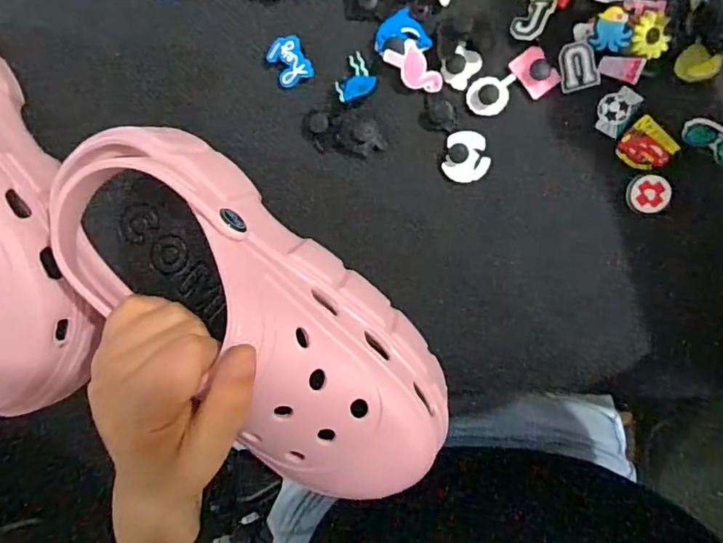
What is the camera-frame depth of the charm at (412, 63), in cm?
31.3
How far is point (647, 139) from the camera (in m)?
0.298
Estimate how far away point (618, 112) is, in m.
0.295
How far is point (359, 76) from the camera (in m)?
0.317
